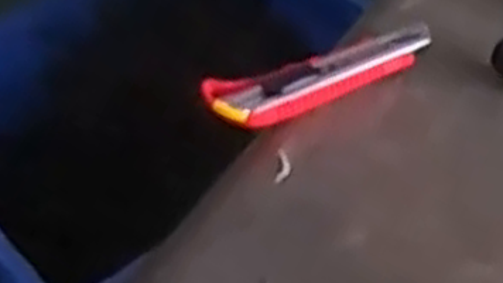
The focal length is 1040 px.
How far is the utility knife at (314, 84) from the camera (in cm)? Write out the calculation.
Opposite edges: (203, 101), (431, 40)
Actual size across the view: about 15.1 cm
Size in the image = sqrt((431 - 203)^2 + (101 - 40)^2) = 236 px
Distance = focal length * actual size / size in the image = 1040 * 15.1 / 236 = 66.5 cm
